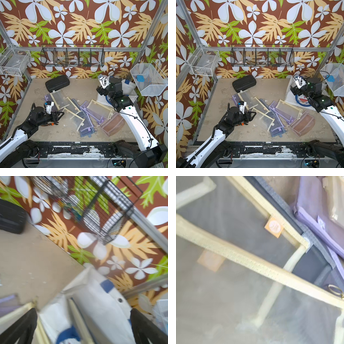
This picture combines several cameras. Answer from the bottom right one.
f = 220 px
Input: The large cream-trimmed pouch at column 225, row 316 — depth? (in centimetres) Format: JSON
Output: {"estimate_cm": 24.2}
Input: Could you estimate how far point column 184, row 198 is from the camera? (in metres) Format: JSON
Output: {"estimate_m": 0.220}
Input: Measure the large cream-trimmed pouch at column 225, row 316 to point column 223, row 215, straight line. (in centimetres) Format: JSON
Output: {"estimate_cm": 9.8}
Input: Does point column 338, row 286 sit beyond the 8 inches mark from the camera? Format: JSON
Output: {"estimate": true}
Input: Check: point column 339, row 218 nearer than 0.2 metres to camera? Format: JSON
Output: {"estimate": false}
